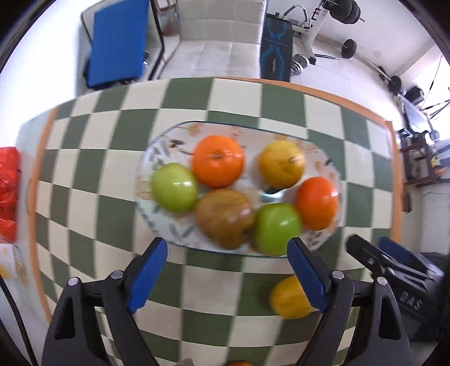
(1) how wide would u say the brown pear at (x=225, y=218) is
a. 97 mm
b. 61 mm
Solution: b
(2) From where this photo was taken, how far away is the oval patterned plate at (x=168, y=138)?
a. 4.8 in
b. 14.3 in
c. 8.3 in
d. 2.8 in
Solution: c
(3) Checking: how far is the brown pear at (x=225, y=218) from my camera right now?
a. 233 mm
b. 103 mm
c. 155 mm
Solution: c
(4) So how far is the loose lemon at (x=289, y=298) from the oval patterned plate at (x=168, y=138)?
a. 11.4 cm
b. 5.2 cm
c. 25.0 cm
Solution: c
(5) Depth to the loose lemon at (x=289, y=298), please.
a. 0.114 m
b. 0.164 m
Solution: b
